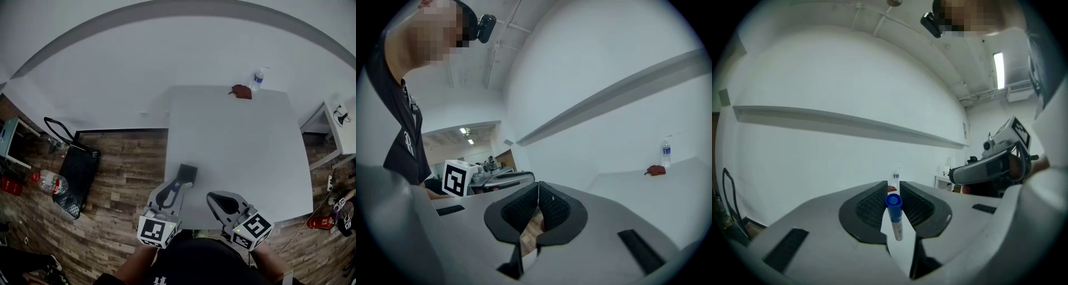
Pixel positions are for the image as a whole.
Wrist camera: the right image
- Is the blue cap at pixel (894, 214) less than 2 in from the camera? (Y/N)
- N
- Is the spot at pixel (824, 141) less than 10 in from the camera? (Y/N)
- N
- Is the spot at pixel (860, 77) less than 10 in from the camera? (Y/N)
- N
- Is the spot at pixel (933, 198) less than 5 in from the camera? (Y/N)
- Y
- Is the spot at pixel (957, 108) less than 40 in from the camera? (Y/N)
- N
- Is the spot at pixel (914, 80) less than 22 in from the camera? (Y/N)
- N
